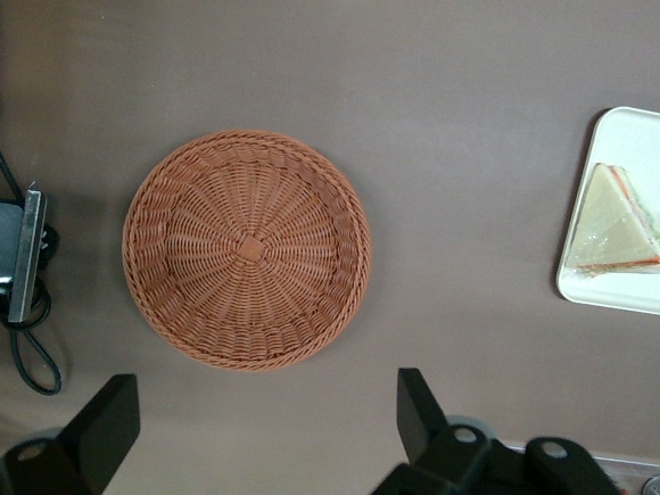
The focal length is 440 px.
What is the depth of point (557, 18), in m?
0.548
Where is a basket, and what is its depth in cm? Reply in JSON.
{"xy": [248, 249], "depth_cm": 56.5}
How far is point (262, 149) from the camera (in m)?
0.516
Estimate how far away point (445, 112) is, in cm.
56.1
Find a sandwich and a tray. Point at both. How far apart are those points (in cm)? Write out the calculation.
Sandwich: pixel (621, 223), depth: about 53.3 cm
Tray: pixel (628, 294), depth: about 61.3 cm
Gap in the image plane: about 11.7 cm
Depth gap = 61.3 - 53.3 = 8.0 cm
Total distance = sqrt(gap in the image plane^2 + depth gap^2) = sqrt(11.7^2 + 8.0^2) = 14.2 cm
